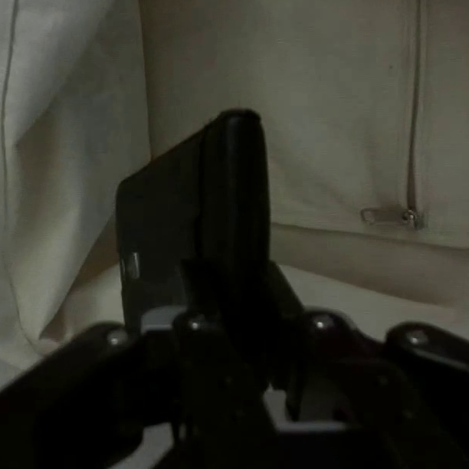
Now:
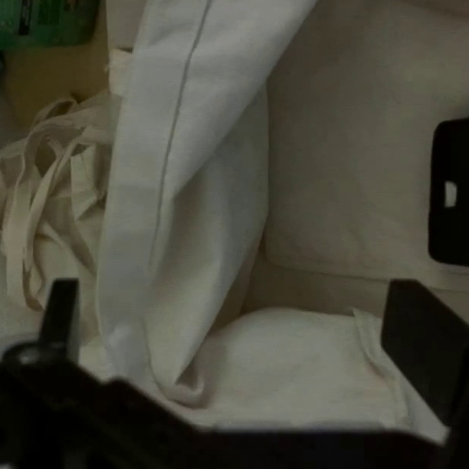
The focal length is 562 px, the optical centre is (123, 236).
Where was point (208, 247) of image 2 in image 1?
[64, 195]
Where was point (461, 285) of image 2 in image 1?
[330, 224]
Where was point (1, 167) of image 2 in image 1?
out of view
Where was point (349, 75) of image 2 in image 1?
[219, 4]
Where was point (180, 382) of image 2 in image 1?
[44, 336]
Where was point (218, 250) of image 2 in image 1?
[75, 198]
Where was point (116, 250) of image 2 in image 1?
out of view
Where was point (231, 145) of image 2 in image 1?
[87, 83]
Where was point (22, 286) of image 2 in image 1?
out of view
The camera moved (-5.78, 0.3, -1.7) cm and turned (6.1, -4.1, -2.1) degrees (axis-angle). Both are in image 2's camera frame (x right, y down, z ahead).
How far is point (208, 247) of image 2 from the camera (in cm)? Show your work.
Match in image 1: (64, 195)
Lens distortion: small
Corrected for the turn = (64, 195) rotated by (-6.1, 4.1, 2.1) degrees = (105, 254)
Shift in x = 105 − 208 = -103 px
Pixels from centre = 105 − 123 = -18 px
Depth = (focal length × move right − pixels from centre × move ahead) ÷ shift = (562 × (-5.78) − (-18) × (-1.7)) ÷ (-103) = (-3248.36 − 30.6) ÷ (-103) = -3278.96 ÷ (-103) = 31.8 cm
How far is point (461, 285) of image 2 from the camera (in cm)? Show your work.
Match in image 1: (330, 224)
Lens distortion: small
Corrected for the turn = (330, 224) rotated by (-6.1, 4.1, 2.1) degrees = (377, 293)
Shift in x = 377 − 461 = -84 px
Pixels from centre = 377 − 123 = 254 px
Depth = (focal length × move right − pixels from centre × move ahead) ÷ shift = (562 × (-5.78) − 254 × (-1.7)) ÷ (-84) = (-3248.36 − (-431.8)) ÷ (-84) = -2816.56 ÷ (-84) = 33.5 cm
